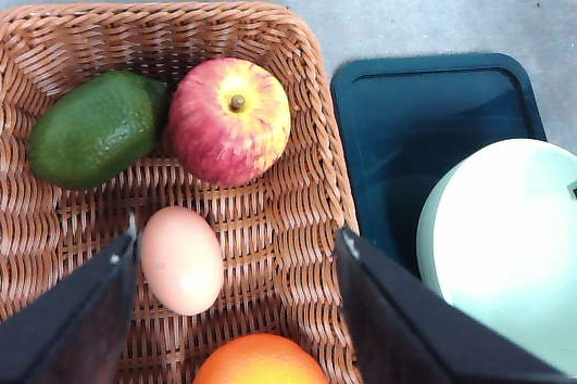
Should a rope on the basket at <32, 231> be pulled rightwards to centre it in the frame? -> yes
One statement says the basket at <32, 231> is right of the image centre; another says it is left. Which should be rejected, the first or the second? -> the first
